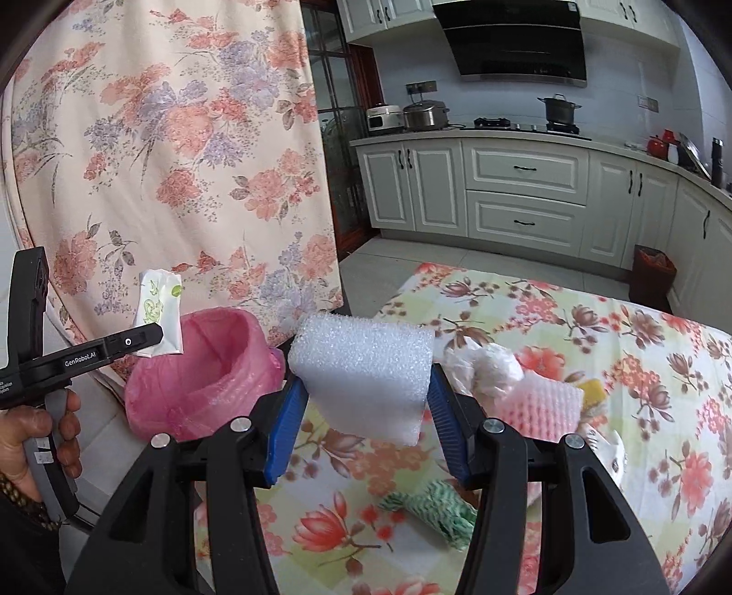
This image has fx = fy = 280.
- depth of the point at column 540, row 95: 1.23 m
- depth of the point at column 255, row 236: 0.56 m
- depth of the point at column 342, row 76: 1.72 m
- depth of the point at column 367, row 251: 2.06 m
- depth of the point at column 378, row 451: 0.26 m
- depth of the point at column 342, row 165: 2.02 m
